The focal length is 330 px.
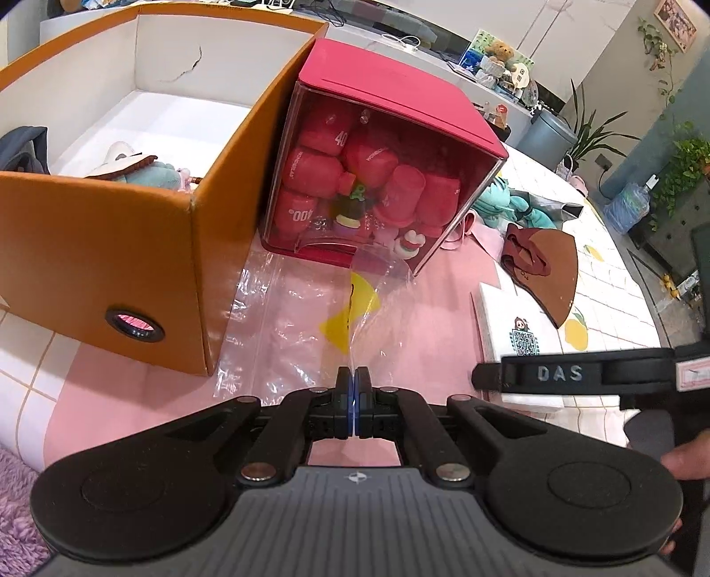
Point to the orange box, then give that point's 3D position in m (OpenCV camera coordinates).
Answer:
[146, 247], at (-0.055, -0.013, 0.073)

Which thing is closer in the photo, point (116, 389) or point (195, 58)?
point (116, 389)

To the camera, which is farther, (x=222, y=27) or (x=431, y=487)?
(x=222, y=27)

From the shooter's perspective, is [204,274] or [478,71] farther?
[478,71]

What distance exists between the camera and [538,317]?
27.1cm

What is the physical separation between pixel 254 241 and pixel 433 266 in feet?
0.445

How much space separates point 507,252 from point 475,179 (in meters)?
0.148

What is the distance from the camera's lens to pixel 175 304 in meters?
0.096

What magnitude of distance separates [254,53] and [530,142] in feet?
5.318

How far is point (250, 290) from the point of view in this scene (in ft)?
0.619

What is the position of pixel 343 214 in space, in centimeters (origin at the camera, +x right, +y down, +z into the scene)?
(-0.8, -4.7, 18.7)

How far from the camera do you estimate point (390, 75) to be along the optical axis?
15.8cm

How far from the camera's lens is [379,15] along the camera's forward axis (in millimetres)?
1249

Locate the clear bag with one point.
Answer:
(310,311)

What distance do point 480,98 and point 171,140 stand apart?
1624 mm

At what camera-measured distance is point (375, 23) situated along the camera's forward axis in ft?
4.242

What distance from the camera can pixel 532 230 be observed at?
1.055 ft

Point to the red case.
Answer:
(382, 177)

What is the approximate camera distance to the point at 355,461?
0.508 ft

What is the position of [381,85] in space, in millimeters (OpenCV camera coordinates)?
(12, -105, 141)
